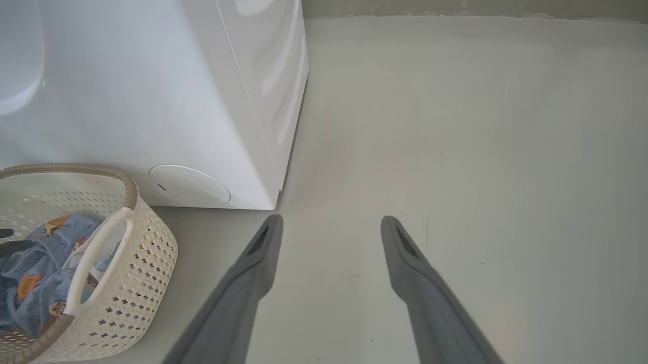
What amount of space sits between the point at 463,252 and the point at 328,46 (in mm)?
603

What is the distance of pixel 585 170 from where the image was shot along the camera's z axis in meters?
0.393

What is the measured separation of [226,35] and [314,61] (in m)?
0.471

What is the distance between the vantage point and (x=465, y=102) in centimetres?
50.6

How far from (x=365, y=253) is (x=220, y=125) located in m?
0.251

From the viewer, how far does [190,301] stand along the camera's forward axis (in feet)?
1.098

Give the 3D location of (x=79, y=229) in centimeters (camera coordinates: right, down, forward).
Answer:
(-36.9, 7.5, 35.7)

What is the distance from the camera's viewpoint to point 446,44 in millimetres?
634

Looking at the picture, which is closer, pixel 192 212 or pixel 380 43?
pixel 192 212

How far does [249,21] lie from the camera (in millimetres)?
251

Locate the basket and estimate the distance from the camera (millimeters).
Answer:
(146, 253), 291 millimeters

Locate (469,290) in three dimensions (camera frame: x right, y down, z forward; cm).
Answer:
(18.6, 14.2, 31.2)

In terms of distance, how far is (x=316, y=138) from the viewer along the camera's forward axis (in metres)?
0.485

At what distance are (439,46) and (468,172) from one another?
15.79 inches

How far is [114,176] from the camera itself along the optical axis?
11.75 inches

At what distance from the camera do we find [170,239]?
0.341 m

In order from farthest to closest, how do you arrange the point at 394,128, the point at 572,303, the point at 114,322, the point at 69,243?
1. the point at 394,128
2. the point at 69,243
3. the point at 572,303
4. the point at 114,322

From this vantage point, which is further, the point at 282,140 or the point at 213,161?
the point at 282,140
